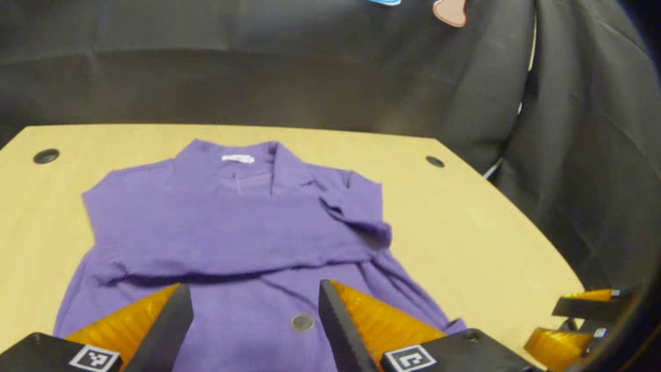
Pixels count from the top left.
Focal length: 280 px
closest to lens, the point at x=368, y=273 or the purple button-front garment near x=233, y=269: the purple button-front garment near x=233, y=269
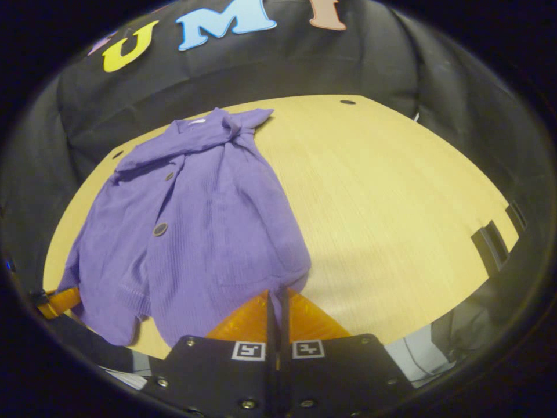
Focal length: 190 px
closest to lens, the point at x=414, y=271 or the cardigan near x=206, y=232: the point at x=414, y=271
